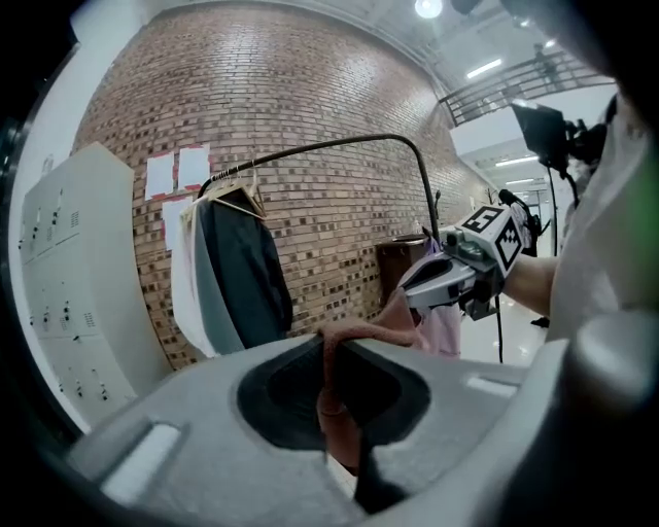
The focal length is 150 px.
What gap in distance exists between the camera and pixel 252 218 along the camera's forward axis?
0.67m

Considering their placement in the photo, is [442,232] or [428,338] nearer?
[428,338]

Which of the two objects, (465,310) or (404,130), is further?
(404,130)

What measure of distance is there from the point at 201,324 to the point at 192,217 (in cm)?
34.9

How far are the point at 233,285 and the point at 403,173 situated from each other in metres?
1.90

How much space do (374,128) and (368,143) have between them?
0.911 ft

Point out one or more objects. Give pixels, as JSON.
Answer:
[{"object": "cloth", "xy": [354, 332]}]

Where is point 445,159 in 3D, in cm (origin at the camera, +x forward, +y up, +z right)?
(205.7, 176.1, 200.5)

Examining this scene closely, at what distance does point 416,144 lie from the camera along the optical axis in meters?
1.67

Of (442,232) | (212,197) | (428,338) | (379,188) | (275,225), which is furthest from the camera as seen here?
(379,188)

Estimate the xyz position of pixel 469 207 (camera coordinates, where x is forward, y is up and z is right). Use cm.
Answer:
(257.3, 112.0, 296.2)

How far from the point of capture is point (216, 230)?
1.321 ft

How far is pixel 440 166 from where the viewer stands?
1953 millimetres

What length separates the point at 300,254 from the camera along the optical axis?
3.557 ft

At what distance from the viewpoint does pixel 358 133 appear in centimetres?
124.6

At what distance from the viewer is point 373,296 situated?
141.4 centimetres

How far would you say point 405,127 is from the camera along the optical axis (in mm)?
1565

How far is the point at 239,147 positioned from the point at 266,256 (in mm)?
820
